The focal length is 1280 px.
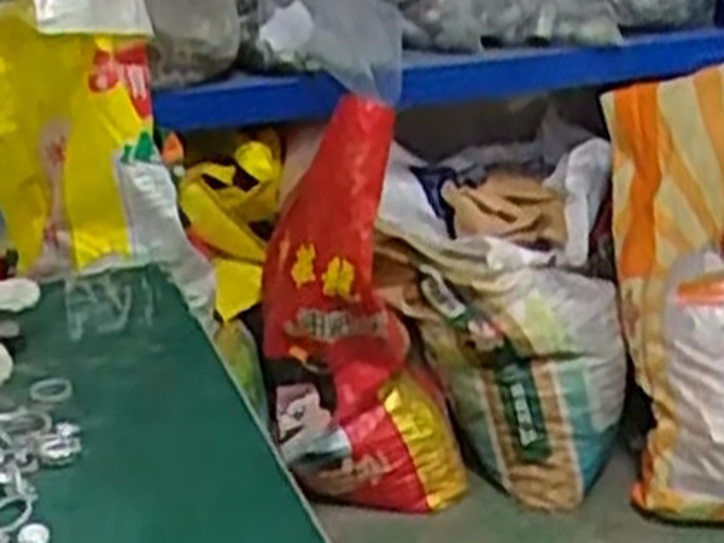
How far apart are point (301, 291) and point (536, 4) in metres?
0.623

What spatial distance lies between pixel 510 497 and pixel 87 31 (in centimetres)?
87.4

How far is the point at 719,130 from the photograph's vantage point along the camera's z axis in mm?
1763

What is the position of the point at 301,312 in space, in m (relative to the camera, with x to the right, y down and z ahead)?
(-0.079, 0.053, 1.681)

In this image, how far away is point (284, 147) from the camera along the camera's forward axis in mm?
1864

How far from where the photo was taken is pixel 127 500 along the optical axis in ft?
1.824

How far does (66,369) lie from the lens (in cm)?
65.0

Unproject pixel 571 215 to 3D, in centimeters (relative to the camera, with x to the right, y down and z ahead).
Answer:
(33.7, -9.1, 207.4)

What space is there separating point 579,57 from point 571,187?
249mm

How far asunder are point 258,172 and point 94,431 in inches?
48.87

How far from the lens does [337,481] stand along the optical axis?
1.784 m

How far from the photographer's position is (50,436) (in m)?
0.588

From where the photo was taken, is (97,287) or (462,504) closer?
(97,287)

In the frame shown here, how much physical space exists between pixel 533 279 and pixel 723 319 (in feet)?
0.862

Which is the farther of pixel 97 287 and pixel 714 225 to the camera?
pixel 714 225

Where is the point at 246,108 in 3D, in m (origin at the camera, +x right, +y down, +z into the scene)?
(-0.160, -0.226, 1.767)

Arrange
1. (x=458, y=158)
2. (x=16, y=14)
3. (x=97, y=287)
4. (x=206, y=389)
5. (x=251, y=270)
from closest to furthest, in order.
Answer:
1. (x=206, y=389)
2. (x=97, y=287)
3. (x=16, y=14)
4. (x=251, y=270)
5. (x=458, y=158)

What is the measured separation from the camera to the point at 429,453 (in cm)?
181.7

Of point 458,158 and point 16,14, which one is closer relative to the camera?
point 16,14

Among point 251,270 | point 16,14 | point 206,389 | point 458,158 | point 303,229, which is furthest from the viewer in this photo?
point 458,158

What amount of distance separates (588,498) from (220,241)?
637 millimetres

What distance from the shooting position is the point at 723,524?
174.7 cm

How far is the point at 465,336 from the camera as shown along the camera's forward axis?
70.40 inches
